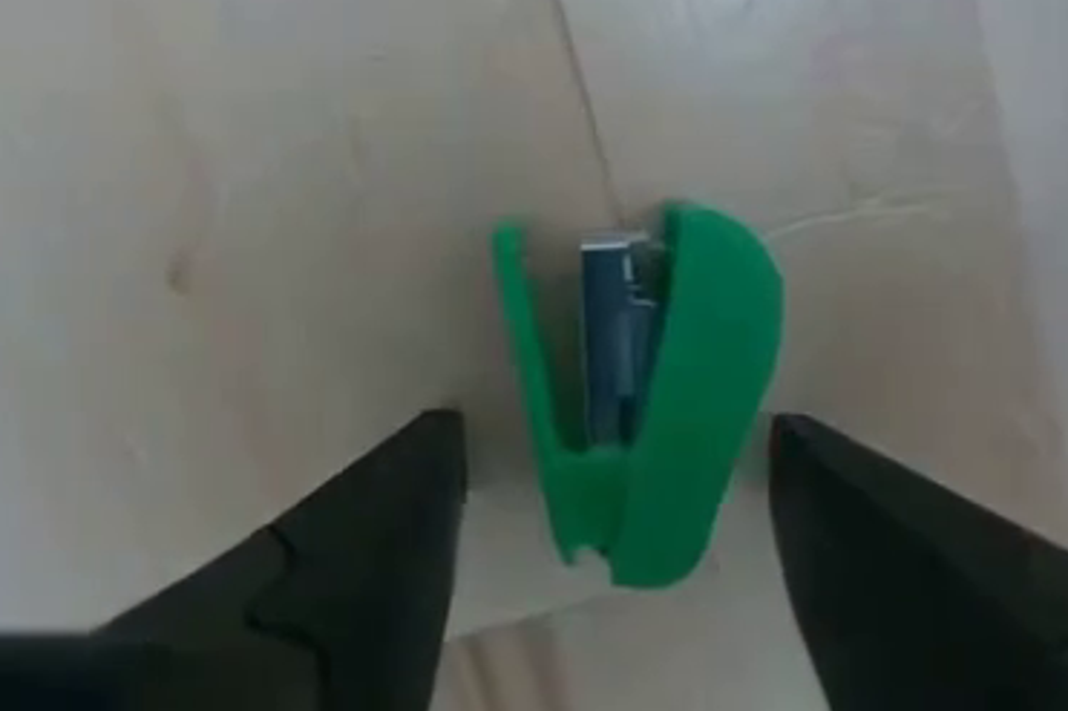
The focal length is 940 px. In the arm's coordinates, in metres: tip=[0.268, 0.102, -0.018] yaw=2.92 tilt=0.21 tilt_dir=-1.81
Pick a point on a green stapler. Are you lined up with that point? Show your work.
Green stapler: at (646, 390)
Going straight down, the gripper lands at: (621, 446)
Gap right in the image ~ 0.001 m
Gap up in the image ~ 0.011 m
Image right, in the arm's axes = (cos(yaw), sin(yaw)) = (cos(2.92), sin(2.92)) = (-0.976, 0.220)
Image up, in the arm's axes = (-sin(yaw), cos(yaw)) = (-0.220, -0.976)
Move = gap right * image right + gap up * image up = 0.001 * (-0.976, 0.220) + 0.011 * (-0.220, -0.976) = (-0.003, -0.011) m
Target = tip + move = (0.268, 0.102) + (-0.003, -0.011) = (0.265, 0.091) m
Length of the move = sqrt((-0.003)**2 + (-0.011)**2) = 0.011 m
Lined up (within 0.02 m)? 0.011 < 0.02, so yes
